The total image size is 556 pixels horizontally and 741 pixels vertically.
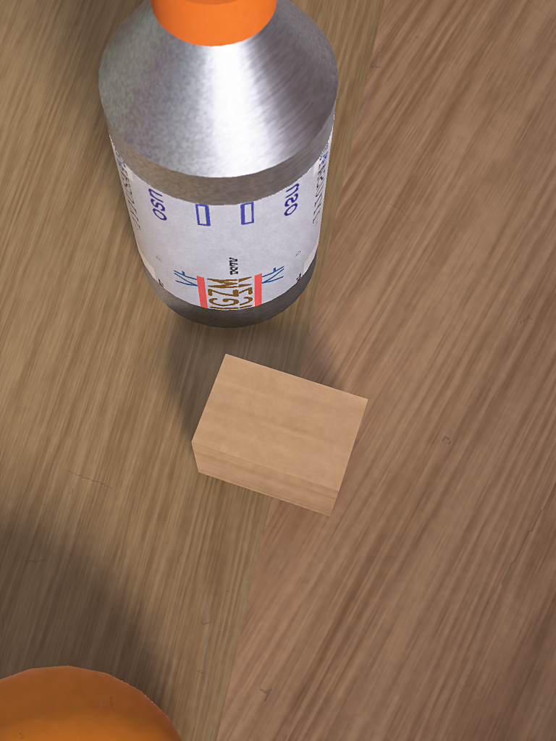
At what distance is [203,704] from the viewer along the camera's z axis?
0.27m

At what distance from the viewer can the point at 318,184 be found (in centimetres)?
26.1

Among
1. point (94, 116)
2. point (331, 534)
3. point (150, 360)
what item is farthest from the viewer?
point (94, 116)

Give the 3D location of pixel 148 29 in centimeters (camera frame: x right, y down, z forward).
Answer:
(-3.1, -8.2, 21.8)

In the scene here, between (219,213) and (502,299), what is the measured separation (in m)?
0.12

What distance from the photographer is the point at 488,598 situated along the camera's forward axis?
0.931ft

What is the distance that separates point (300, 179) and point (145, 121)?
45 mm

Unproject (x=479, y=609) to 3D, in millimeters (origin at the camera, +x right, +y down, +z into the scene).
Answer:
(63, 75, 283)

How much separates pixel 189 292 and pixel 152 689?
4.87 inches

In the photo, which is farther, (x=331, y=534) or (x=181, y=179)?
(x=331, y=534)

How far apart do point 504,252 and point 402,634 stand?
5.58 inches

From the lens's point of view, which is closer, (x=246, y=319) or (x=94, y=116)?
(x=246, y=319)

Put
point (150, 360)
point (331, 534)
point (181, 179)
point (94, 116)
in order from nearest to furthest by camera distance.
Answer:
point (181, 179) < point (331, 534) < point (150, 360) < point (94, 116)

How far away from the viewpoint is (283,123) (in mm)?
226

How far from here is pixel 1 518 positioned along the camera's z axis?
29.0 centimetres

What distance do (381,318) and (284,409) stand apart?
6.8cm

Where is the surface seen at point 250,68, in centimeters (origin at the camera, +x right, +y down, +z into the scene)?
(-0.7, -7.2, 21.5)

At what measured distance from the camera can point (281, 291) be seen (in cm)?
30.1

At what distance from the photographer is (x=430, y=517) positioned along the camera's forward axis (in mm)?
293

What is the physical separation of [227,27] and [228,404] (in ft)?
0.36

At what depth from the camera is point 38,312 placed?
31.6 cm

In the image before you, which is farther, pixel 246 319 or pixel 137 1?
pixel 137 1

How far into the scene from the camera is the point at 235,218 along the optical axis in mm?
247
